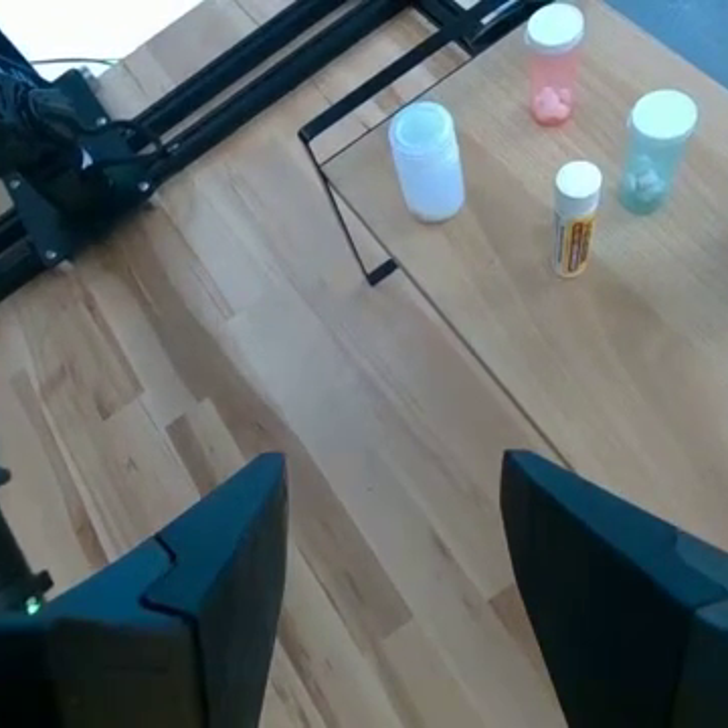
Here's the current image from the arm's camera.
To hold on to the small bottle at pixel (x=664, y=114) for as long as possible while panning, which way should the camera go, left or right?
A) left
B) right
Answer: B
From the wrist camera's view, which side of the small bottle at pixel (x=664, y=114) faces away from the gripper: left or right?
A) right
B) left
Answer: A
Measuring the white cap at pixel (x=557, y=29)'s sideways offset from the gripper along the camera's right-to-left axis, is it positive or negative?
A) negative
B) positive
Answer: A
